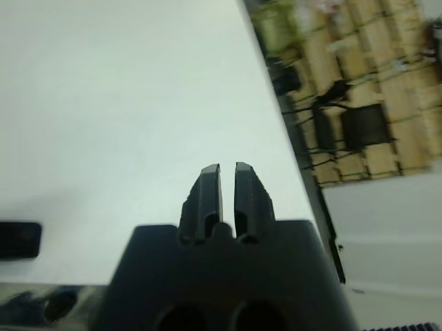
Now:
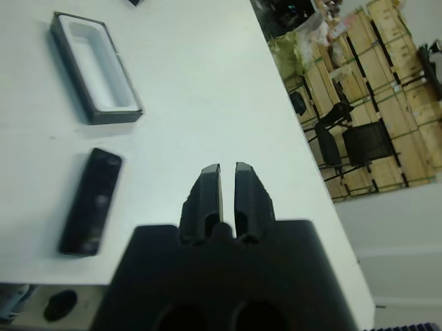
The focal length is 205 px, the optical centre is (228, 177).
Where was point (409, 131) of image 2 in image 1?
[410, 116]
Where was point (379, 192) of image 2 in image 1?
[372, 179]
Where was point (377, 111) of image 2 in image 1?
[379, 91]
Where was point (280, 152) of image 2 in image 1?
[244, 158]
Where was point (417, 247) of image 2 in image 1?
[404, 235]
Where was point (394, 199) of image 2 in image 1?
[385, 186]
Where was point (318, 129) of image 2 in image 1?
[316, 108]
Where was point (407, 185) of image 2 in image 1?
[401, 174]
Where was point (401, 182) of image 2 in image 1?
[395, 170]
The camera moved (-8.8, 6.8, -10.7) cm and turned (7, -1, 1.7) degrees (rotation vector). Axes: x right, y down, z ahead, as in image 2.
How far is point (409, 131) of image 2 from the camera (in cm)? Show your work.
Same point in image 1: (410, 116)
Lens distortion: small
Without the rotation = (410, 116) rotated by (-7, 1, -1.7) degrees = (409, 136)
Shift in y = 136 − 131 = 5 px, too small to triangulate
Estimated depth ≈ 207.3 cm
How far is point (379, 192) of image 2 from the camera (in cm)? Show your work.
Same point in image 1: (372, 179)
Lens distortion: small
Without the rotation = (372, 179) rotated by (-7, 1, -1.7) degrees = (379, 200)
Shift in y = 200 − 192 = 8 px, too small to triangulate
Estimated depth ≈ 230.8 cm
